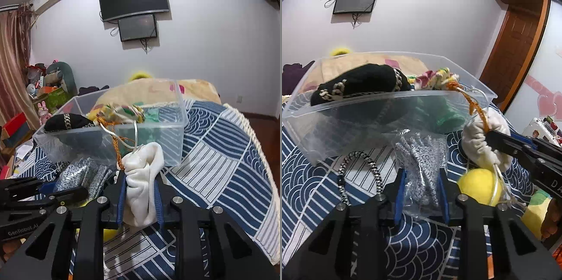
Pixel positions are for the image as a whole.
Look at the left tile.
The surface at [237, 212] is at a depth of 9.9 cm.
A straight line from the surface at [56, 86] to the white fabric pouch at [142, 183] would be 183.4 cm long.
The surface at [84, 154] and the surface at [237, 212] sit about 22.1 cm from each other.
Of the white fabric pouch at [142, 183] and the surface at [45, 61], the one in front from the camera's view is the white fabric pouch at [142, 183].
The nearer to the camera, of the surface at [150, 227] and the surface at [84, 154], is the surface at [150, 227].
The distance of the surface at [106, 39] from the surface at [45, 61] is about 104.1 cm.
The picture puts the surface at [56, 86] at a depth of 138.4 cm.
